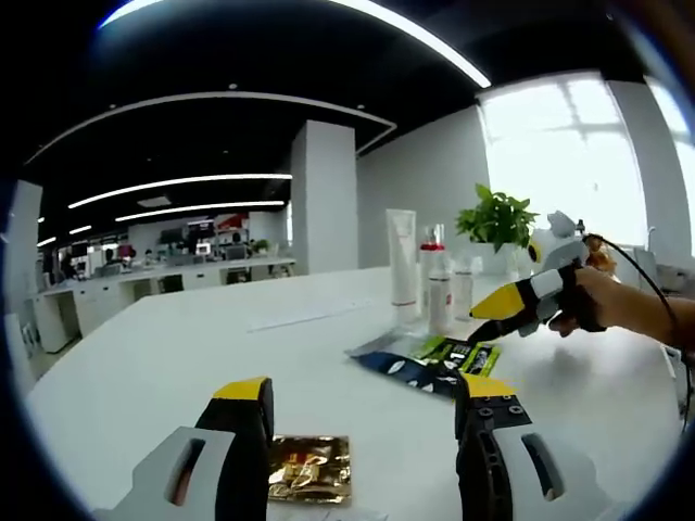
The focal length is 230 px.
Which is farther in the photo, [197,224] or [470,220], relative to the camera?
[197,224]

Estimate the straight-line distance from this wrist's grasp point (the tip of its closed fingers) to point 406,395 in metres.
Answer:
0.092

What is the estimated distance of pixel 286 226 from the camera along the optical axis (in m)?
4.572

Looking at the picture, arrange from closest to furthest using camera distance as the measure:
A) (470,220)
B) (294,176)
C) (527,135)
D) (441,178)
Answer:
(470,220) < (527,135) < (441,178) < (294,176)

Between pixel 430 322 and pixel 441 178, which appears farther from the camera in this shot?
pixel 441 178

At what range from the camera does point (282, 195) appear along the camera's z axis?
451.7 centimetres

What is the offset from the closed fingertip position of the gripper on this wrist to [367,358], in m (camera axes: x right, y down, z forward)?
(0.013, 0.046, 0.124)

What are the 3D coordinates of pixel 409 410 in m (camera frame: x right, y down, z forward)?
(0.042, 0.111, 0.160)

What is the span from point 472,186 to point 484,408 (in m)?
2.665

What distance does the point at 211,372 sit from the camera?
20.9cm

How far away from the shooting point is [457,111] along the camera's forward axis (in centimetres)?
210.1

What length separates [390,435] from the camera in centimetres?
13.4

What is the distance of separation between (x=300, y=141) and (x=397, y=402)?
3.238m

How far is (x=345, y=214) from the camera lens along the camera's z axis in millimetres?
2981

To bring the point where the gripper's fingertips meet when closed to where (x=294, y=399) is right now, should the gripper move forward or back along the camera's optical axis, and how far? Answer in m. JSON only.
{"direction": "forward", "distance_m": 0.055}

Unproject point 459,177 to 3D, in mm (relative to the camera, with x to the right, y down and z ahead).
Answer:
(1171, -1111, 2314)

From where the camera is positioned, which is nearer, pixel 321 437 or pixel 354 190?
pixel 321 437

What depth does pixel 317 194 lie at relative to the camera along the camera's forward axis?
271.9 cm

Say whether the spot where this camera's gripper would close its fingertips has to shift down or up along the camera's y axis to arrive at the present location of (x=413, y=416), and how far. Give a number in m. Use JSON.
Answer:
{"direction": "down", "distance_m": 0.062}

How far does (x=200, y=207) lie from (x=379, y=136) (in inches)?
153.83

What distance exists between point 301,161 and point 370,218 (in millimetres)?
1461

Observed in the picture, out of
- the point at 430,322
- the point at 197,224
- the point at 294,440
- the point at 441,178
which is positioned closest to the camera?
the point at 294,440

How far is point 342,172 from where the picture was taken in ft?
9.349

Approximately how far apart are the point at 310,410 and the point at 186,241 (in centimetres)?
501.1

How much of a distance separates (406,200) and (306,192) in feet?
4.397

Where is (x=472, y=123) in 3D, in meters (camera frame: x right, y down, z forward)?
(1.319, -1.736, 1.995)

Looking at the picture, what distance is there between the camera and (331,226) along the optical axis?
289.3cm
